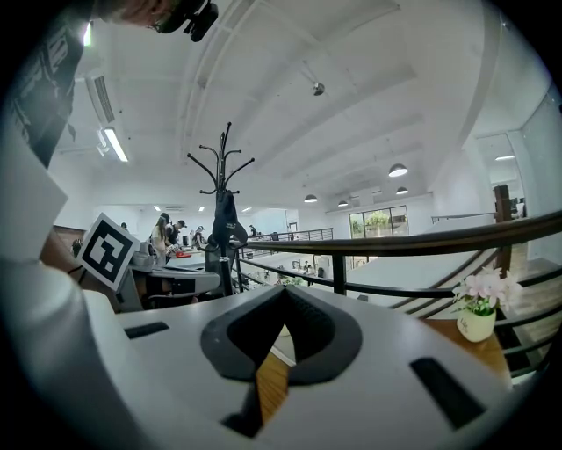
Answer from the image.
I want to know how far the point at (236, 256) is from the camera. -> 161.9cm.
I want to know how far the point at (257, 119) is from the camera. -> 251.5cm.
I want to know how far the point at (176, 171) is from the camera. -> 326.6cm.
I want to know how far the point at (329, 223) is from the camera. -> 573.0cm.
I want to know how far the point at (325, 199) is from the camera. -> 587.1cm.
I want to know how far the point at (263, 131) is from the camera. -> 293.0cm.
